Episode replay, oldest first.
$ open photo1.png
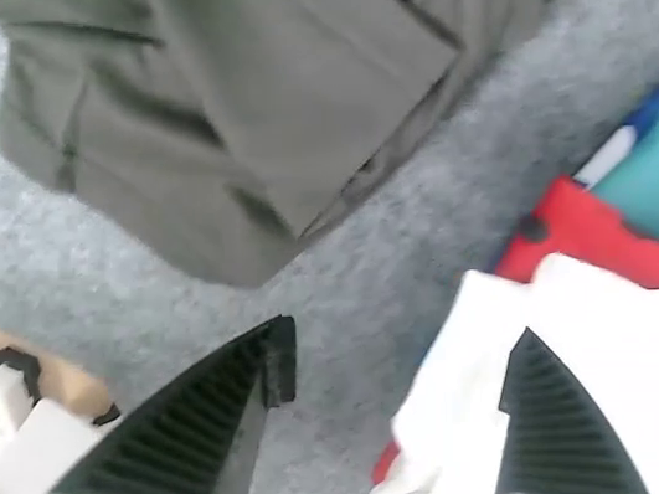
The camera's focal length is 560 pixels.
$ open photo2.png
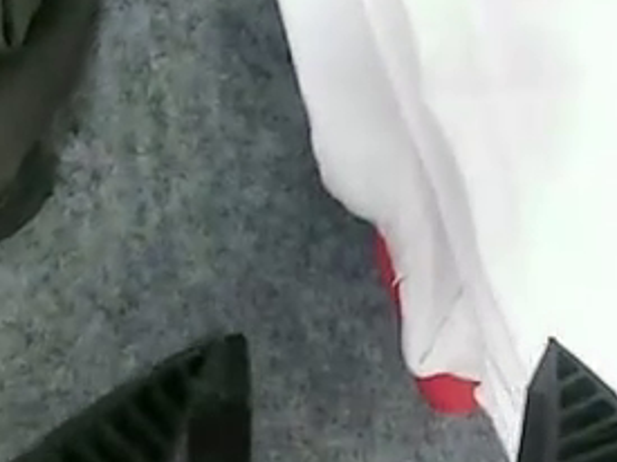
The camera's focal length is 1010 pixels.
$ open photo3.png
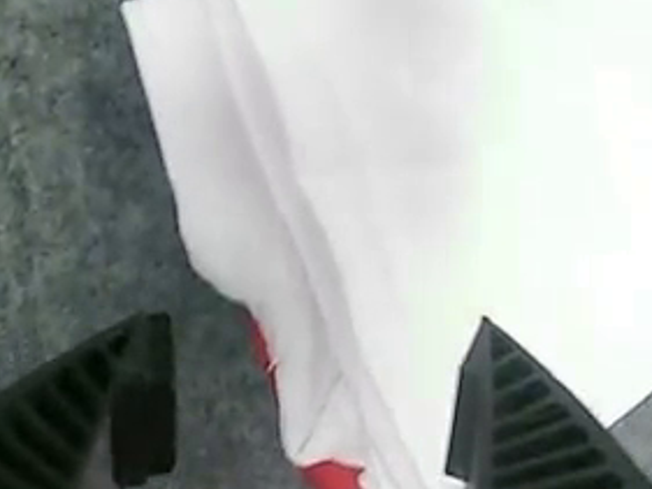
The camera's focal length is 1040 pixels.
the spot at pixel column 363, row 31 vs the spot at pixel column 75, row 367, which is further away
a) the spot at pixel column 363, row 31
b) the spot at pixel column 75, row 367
a) the spot at pixel column 363, row 31
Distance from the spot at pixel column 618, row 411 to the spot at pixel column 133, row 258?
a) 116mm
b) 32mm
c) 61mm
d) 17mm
a) 116mm
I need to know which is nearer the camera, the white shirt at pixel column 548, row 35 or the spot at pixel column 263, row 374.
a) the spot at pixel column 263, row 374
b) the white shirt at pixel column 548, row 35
b) the white shirt at pixel column 548, row 35
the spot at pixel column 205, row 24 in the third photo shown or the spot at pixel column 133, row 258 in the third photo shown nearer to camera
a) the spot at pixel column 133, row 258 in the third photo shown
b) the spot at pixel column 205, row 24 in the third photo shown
b) the spot at pixel column 205, row 24 in the third photo shown
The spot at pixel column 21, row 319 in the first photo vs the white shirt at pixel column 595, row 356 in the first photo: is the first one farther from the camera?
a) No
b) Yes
b) Yes
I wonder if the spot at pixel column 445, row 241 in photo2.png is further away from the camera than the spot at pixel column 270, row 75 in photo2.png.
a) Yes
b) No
b) No
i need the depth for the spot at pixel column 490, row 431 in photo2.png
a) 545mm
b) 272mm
b) 272mm
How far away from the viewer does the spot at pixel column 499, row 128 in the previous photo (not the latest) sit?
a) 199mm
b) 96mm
a) 199mm
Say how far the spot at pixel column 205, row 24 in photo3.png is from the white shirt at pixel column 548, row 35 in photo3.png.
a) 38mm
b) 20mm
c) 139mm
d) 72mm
d) 72mm
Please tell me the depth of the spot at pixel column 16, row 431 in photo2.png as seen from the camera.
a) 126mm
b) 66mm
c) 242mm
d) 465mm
c) 242mm
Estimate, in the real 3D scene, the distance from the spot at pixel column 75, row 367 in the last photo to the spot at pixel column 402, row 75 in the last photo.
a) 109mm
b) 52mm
a) 109mm
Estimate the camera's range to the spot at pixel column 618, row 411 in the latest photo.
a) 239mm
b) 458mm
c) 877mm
a) 239mm
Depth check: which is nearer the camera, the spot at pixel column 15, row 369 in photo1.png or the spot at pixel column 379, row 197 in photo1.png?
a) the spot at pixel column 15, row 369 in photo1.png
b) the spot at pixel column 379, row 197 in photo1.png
b) the spot at pixel column 379, row 197 in photo1.png
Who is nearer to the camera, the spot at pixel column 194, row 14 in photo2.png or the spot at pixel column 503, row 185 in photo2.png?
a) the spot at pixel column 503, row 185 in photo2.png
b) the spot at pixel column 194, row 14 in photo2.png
a) the spot at pixel column 503, row 185 in photo2.png
